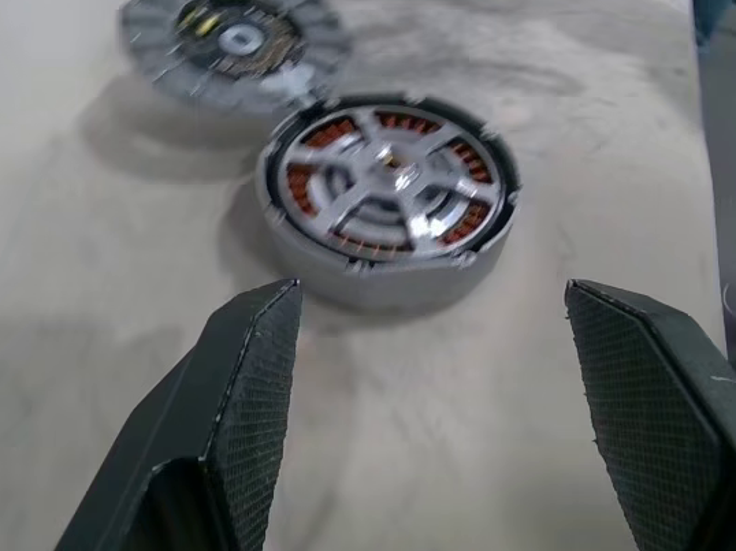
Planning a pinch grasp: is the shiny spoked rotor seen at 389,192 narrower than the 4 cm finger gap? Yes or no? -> no
